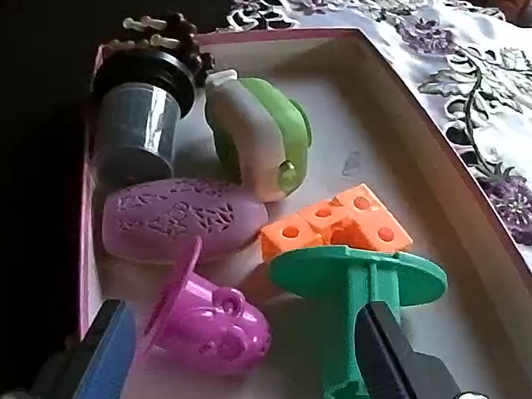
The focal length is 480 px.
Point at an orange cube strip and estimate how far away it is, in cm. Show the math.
Location: (287, 234)
Opposite edges: (260, 243), (311, 228)
Size in the image = √((311 − 260)² + (243 − 228)²) = 53 px
Real size ≈ 2.3 cm
Depth = focal length × real size / size in the image = 480 × 2.3 / 53 = 20.8 cm
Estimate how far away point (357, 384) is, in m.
0.153
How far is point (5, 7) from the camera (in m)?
0.395
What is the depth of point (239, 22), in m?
0.380
